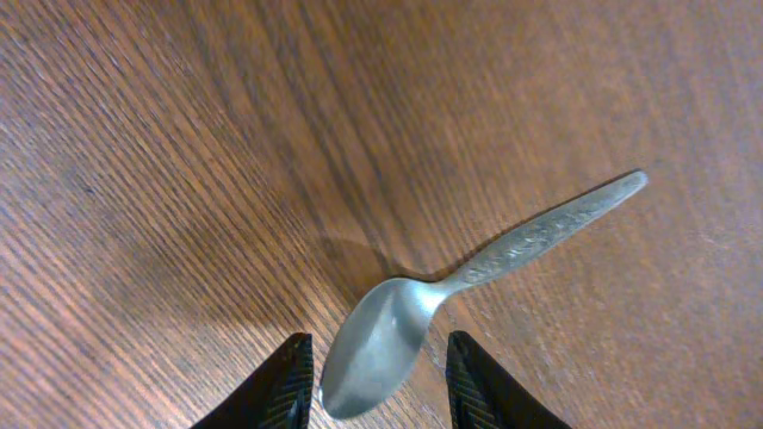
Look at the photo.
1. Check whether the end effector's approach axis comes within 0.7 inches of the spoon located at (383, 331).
yes
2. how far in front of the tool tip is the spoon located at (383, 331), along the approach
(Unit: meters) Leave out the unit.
0.015
